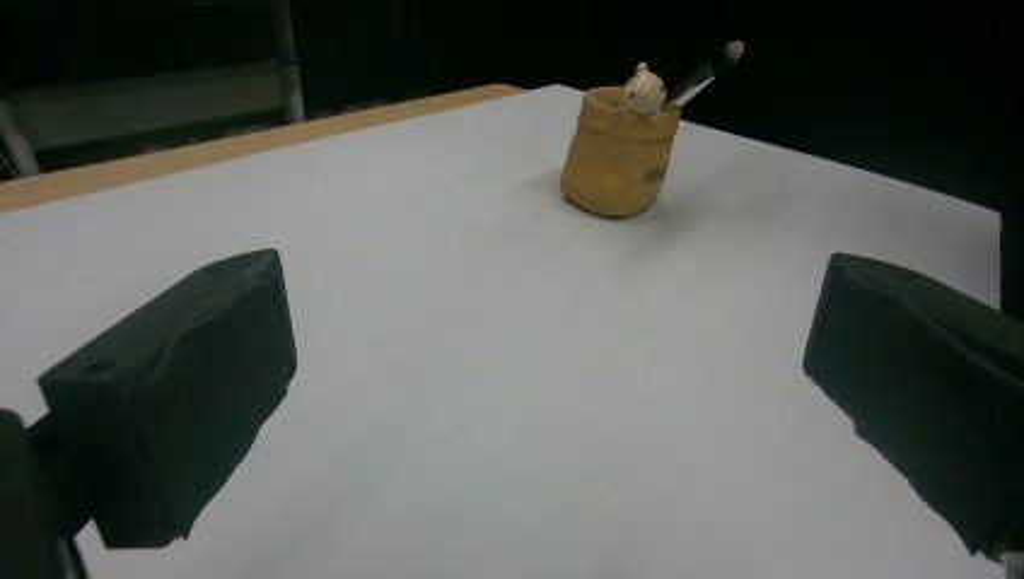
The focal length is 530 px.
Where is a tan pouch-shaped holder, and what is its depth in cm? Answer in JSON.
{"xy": [619, 148], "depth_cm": 36.5}
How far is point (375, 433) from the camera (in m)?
0.210
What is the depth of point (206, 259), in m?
0.298
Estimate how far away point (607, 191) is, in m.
0.381
